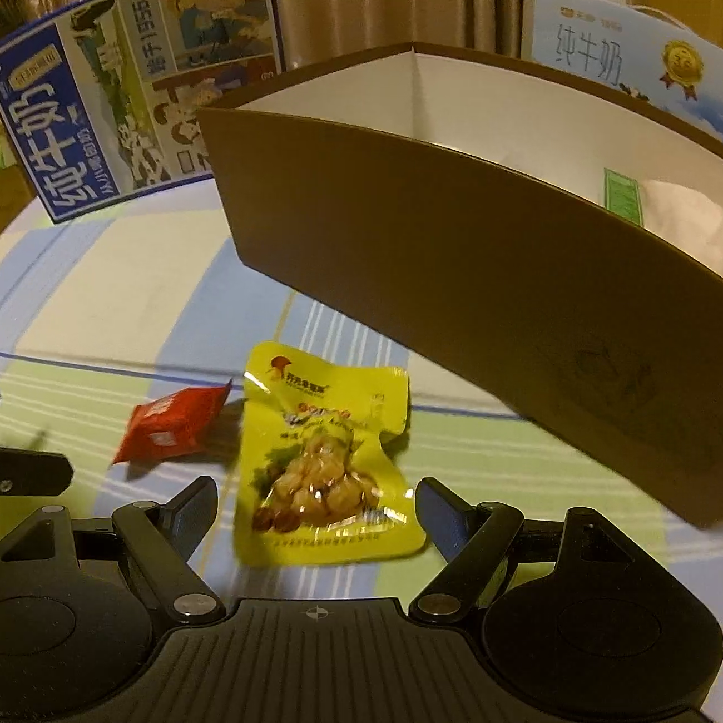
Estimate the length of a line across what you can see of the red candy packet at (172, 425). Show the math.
True size: about 3.0 cm
Opposite edges: (164, 396), (181, 456)
Size in the image = sqrt((181 - 164)^2 + (456 - 396)^2) = 62 px
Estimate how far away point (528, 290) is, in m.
0.138
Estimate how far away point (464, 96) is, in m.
0.293
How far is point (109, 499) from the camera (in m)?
0.192
